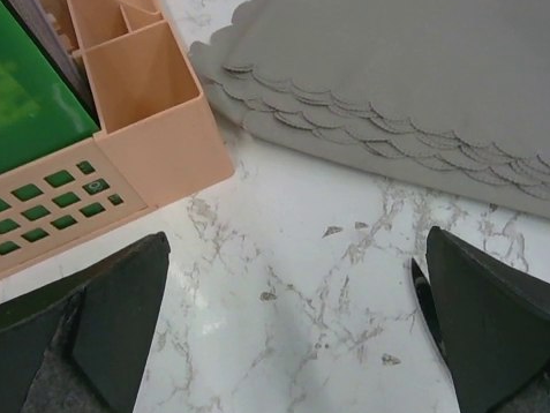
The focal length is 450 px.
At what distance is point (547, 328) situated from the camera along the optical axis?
0.246 feet

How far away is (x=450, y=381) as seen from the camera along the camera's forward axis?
0.846 feet

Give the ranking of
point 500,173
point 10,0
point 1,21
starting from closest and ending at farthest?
point 1,21
point 10,0
point 500,173

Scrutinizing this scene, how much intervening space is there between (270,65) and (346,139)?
0.101 meters

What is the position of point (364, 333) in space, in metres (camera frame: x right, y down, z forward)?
(0.055, 0.078, 0.278)

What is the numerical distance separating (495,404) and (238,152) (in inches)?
11.27

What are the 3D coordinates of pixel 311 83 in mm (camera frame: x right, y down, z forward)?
(30, -101, 366)

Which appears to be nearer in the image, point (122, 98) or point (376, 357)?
point (376, 357)

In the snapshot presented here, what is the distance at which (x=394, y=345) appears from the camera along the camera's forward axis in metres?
0.272

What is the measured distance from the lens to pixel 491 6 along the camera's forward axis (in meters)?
0.379

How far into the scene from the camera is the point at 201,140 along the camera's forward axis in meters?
0.302

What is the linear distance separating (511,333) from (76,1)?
0.375 metres

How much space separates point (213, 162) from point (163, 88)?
0.082m

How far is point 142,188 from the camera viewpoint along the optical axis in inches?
12.54

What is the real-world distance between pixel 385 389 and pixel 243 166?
0.186 metres

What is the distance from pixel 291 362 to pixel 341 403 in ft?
0.122

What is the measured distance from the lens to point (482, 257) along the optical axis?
0.114 meters

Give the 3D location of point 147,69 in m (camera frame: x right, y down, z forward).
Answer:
(-0.096, -0.102, 0.339)

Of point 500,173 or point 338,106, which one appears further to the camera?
point 338,106

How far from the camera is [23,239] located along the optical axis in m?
0.315

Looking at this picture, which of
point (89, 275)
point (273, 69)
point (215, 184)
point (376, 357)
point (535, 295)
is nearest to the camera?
point (535, 295)

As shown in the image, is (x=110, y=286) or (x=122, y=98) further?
(x=122, y=98)

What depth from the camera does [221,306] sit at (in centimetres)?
30.1
